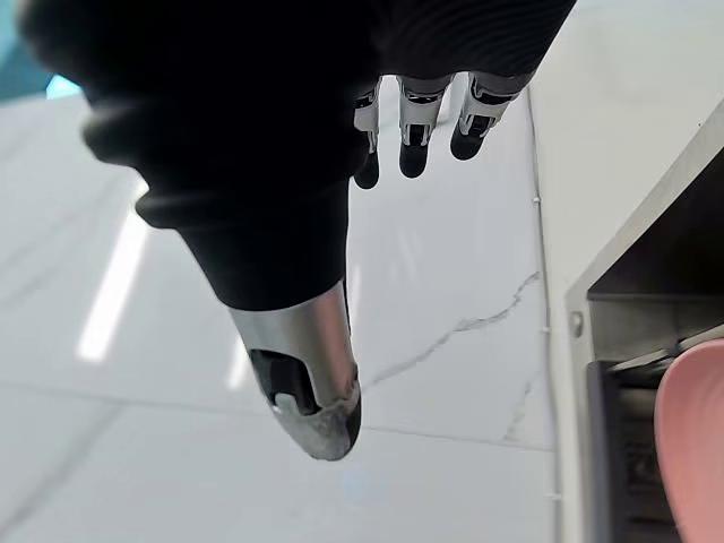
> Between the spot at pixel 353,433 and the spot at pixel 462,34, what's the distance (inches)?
About 4.0 in.
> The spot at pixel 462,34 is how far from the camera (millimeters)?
About 74 mm.
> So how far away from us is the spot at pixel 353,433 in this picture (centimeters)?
About 9.5 cm.
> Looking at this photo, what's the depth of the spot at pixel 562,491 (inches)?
About 16.6 in.
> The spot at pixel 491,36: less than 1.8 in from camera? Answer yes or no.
No.
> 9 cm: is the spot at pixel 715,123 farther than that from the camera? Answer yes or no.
Yes.
